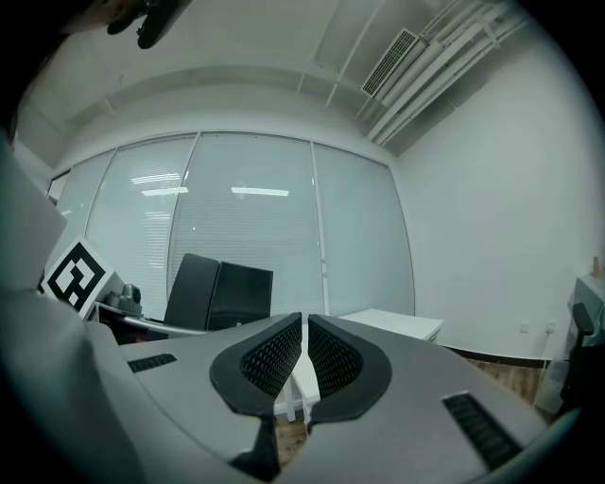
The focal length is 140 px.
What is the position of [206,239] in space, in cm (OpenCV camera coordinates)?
(-63.2, -1.3, 83.1)

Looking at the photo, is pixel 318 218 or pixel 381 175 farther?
pixel 381 175

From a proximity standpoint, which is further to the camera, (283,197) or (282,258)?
(283,197)

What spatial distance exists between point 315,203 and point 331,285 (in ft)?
2.125

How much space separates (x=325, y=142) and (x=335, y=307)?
61.02 inches

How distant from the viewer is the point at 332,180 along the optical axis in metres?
1.228

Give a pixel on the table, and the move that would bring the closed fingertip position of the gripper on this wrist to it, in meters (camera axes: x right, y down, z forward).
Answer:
[391, 323], offset (0.514, 0.419, 0.571)

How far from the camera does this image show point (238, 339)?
6.1 centimetres

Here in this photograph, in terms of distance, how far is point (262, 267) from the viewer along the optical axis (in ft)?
2.960

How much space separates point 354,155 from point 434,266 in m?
1.457

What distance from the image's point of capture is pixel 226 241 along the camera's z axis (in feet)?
2.848

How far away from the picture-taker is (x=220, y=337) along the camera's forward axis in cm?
6.1

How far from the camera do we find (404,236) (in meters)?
1.384

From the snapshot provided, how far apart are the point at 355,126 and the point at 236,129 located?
5.069 ft

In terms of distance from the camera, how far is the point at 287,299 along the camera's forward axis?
0.908 m

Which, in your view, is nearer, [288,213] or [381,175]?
[288,213]

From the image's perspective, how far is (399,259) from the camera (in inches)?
50.86

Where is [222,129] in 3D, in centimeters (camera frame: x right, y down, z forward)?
(-72.5, -100.4, 99.0)
